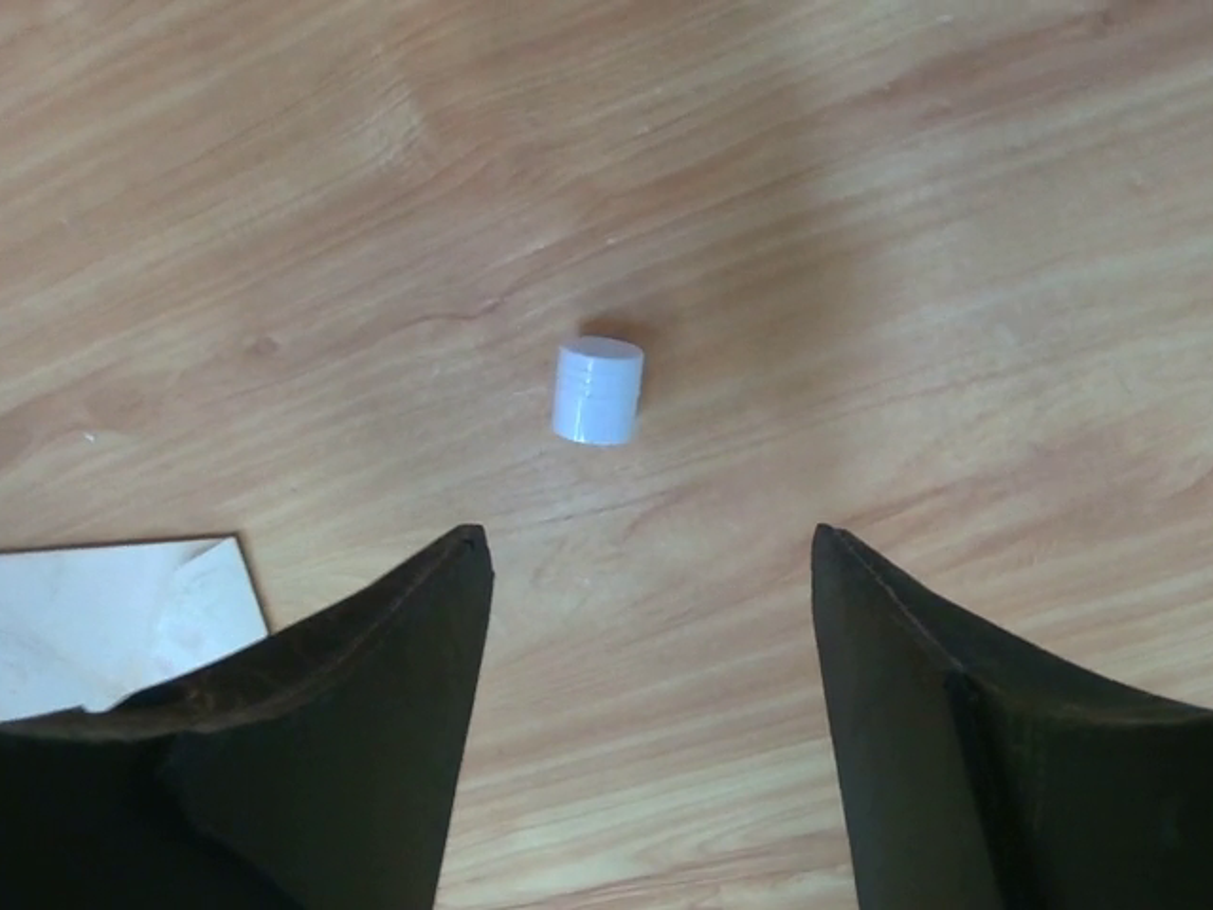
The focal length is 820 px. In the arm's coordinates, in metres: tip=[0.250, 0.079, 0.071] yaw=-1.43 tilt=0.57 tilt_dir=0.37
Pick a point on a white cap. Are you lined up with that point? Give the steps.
White cap: pixel (599, 361)
Where the gripper would land: (662, 447)
Offset right in the image: about -0.011 m
Offset up in the image: about 0.026 m
Image right, in the arm's axes = (cos(yaw), sin(yaw)) = (cos(-1.43), sin(-1.43)) = (0.140, -0.990)
Image up, in the arm's axes = (-sin(yaw), cos(yaw)) = (0.990, 0.140)
Move = offset right * image right + offset up * image up = -0.011 * (0.140, -0.990) + 0.026 * (0.990, 0.140) = (0.024, 0.015) m
New position = tip + move = (0.250, 0.079) + (0.024, 0.015) = (0.274, 0.094) m
Distance to move = sqrt(0.024^2 + 0.015^2) = 0.028 m
Lined up (within 0.02 m)? 0.028 >= 0.02, so no
